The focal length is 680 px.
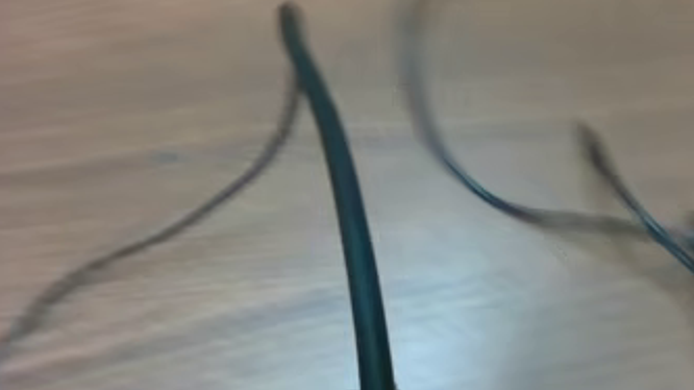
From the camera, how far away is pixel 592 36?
415mm

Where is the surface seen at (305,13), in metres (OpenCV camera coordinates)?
(-0.026, -0.119, 0.446)

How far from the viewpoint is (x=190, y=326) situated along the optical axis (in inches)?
15.34

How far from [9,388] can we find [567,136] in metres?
0.35

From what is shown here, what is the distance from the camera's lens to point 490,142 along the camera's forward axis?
40.1 centimetres

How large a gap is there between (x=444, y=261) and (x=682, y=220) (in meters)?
0.14

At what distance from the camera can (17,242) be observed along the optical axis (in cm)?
41.9

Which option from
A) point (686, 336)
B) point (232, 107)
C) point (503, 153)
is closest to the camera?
point (686, 336)

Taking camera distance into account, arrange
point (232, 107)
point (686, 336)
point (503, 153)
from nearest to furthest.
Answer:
point (686, 336) < point (503, 153) < point (232, 107)

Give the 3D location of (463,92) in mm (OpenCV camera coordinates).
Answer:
(73, -63, 413)

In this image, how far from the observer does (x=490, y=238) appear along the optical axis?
38.3cm

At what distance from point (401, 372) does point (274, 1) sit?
9.92 inches

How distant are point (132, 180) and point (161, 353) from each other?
0.11m

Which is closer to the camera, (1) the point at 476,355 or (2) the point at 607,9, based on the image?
(1) the point at 476,355

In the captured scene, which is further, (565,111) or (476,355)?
(565,111)

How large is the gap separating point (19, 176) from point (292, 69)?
0.589 feet

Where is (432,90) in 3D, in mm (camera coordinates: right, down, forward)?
(54, -65, 417)

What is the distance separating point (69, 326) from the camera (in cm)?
39.9

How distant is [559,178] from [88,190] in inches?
11.13

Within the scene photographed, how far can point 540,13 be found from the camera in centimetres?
42.4

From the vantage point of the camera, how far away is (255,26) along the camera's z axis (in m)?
0.45

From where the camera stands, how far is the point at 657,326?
13.99 inches

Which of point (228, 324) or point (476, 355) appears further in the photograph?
point (228, 324)
